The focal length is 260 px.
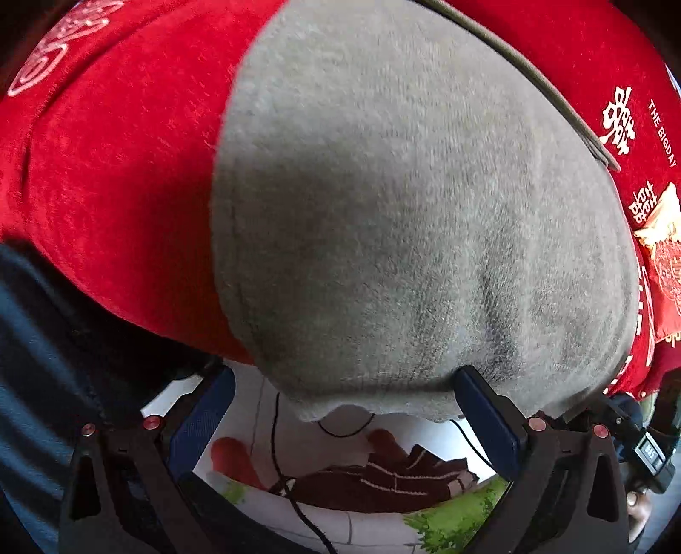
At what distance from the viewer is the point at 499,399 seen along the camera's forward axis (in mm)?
77

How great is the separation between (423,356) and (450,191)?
0.208ft

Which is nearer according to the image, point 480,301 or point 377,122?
point 377,122

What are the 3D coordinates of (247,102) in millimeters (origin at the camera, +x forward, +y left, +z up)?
(68, 33, 64)

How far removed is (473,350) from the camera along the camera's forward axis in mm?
102

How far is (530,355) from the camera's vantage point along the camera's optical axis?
0.339 ft

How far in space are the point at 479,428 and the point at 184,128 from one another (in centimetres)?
16.0

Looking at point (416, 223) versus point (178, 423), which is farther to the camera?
point (416, 223)

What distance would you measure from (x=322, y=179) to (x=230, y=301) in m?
0.054

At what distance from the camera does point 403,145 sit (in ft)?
0.252

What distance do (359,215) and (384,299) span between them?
0.099ft

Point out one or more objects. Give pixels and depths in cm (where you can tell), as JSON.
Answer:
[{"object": "grey fleece garment", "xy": [404, 213], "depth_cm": 8.4}, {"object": "person", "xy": [34, 383]}, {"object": "red cloth", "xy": [119, 191]}, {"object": "black cable", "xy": [304, 519]}]

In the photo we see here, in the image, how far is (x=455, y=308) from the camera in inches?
3.70

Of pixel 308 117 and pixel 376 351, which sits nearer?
pixel 308 117

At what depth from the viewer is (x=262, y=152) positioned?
7.6 cm

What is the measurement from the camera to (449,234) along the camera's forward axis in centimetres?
8.6

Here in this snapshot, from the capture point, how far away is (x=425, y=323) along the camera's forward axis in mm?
95

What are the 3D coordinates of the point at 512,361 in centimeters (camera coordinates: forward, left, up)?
(10.3, -8.0, -3.3)
